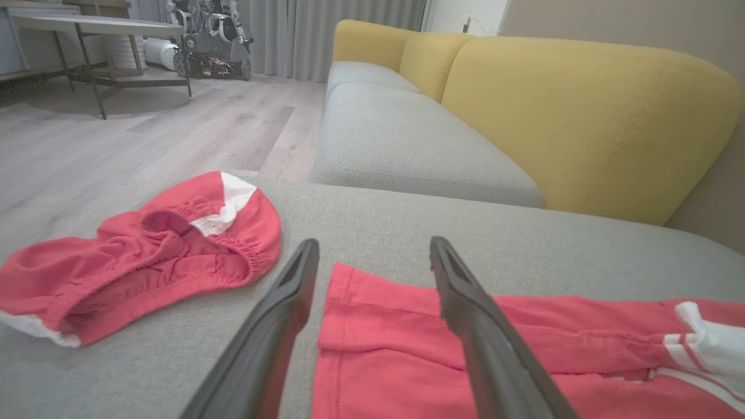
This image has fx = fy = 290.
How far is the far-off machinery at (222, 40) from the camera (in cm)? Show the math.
Real span ~ 68.1 cm
Edge pixels: (177, 40), (253, 40)
Span in the image = 253 - 177 = 76 px
Depth = focal length * real span / span in the image = 290 * 68.1 / 76 = 259.9 cm
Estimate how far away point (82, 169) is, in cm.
103.6
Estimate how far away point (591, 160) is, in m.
0.634
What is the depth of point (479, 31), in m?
1.837
